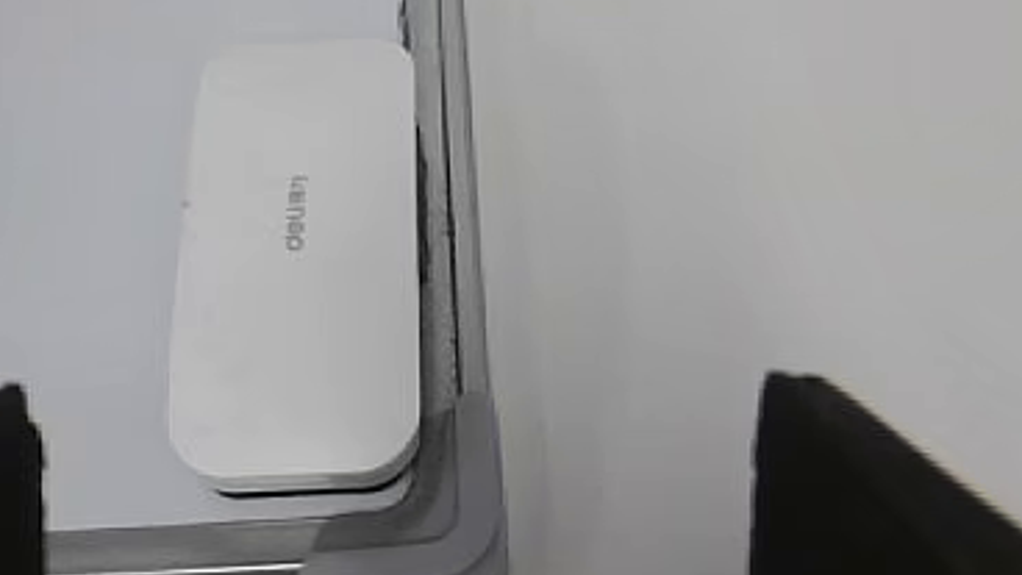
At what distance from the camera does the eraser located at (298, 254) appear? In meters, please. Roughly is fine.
Approximately 0.35 m.
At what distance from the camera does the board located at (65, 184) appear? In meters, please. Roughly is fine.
Approximately 0.40 m.
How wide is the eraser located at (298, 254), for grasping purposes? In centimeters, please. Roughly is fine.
Approximately 6 cm.
